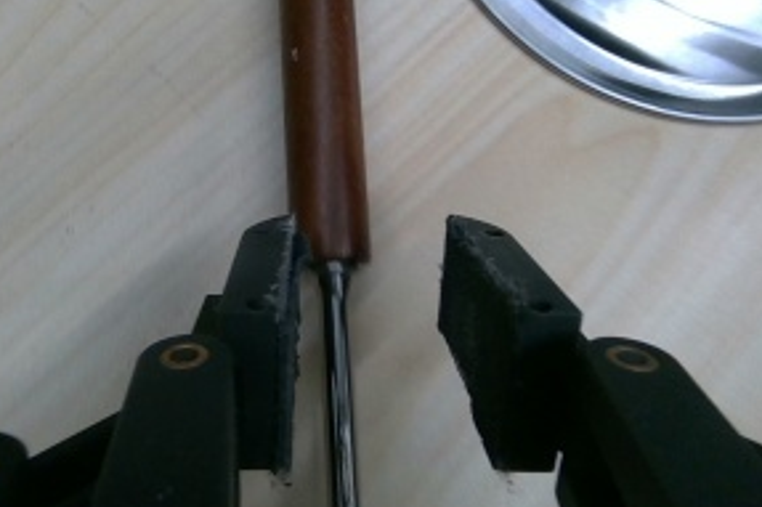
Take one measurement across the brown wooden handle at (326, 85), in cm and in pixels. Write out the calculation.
Physical span ≈ 1.7 cm
Endpoints: (285, 88), (356, 83)
Span in the image = √((356 − 285)² + (88 − 83)²) = 71 px
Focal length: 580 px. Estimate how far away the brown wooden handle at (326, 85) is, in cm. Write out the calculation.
Distance = focal length × physical span / span in the image = 580 × 1.7 / 71 = 13.9 cm
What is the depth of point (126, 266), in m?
0.132
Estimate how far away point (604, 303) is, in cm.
13.5
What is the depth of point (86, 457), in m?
0.066
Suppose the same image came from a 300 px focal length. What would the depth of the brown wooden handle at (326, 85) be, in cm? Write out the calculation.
Distance = focal length × physical span / span in the image = 300 × 1.7 / 71 = 7.2 cm
